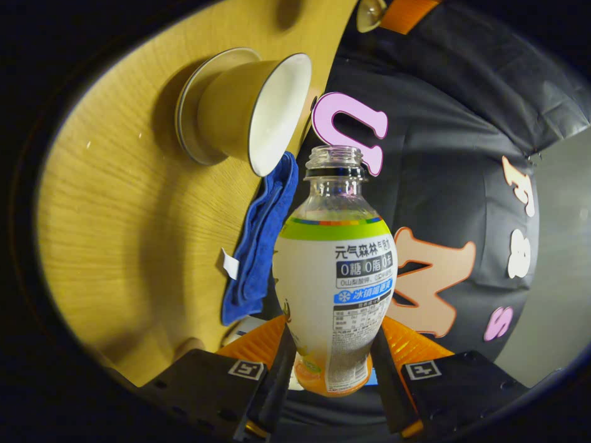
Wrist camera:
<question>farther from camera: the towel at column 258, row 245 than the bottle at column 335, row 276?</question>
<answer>Yep</answer>
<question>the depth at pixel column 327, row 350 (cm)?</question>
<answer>Looking through the camera, pixel column 327, row 350 is about 8.8 cm away.</answer>
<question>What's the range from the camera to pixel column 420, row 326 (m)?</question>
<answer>The camera sees pixel column 420, row 326 at a depth of 0.466 m.</answer>
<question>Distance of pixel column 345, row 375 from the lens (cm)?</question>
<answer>Pixel column 345, row 375 lies at roughly 9.6 cm from the camera.</answer>
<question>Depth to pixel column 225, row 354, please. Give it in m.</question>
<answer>Pixel column 225, row 354 sits 0.079 m from the camera.</answer>
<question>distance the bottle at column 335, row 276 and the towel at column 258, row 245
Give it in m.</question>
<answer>The distance from the bottle at column 335, row 276 to the towel at column 258, row 245 is 0.316 m.</answer>
